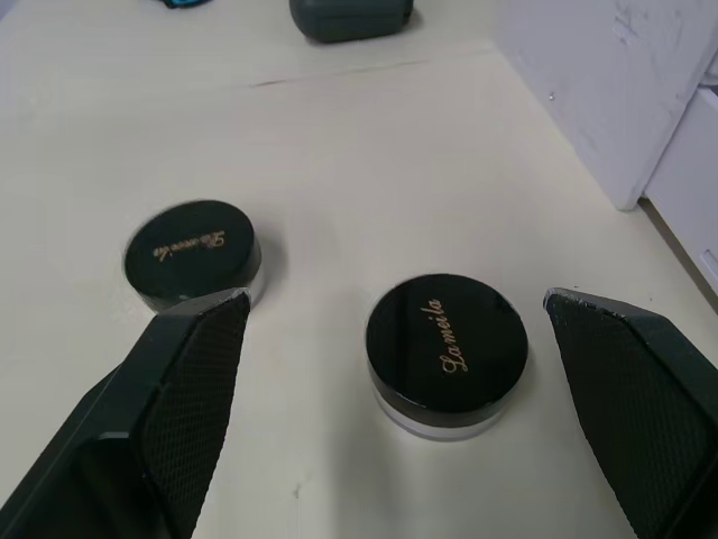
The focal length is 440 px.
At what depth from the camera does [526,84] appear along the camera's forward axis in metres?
0.280

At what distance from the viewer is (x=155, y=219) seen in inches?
7.20

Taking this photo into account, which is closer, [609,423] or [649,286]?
[609,423]

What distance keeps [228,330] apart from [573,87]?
0.733ft

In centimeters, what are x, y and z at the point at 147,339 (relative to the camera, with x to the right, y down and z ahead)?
(-3.3, 1.2, 7.0)

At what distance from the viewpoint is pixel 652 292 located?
0.173 meters

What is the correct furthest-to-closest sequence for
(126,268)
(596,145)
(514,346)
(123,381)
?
(596,145) → (126,268) → (514,346) → (123,381)

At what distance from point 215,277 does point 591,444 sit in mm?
129

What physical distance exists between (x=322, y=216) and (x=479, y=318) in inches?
3.94

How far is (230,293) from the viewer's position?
94mm

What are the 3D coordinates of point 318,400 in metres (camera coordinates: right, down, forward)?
(-0.013, 0.046, 0.152)

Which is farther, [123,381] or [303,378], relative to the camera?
[303,378]

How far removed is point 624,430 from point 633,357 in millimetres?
12

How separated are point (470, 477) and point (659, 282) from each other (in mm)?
113

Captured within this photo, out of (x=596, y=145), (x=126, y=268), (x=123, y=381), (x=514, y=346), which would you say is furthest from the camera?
(x=596, y=145)

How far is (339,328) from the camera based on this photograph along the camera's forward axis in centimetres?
17.1

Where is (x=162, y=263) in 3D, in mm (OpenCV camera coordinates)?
(-74, -1, 168)

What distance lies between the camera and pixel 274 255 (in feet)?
0.658

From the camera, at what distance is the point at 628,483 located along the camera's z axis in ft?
0.231

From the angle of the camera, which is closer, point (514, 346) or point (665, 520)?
point (665, 520)

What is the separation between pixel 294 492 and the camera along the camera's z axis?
134 millimetres

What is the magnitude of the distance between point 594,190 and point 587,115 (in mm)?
39

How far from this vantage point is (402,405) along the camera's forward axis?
0.134 meters
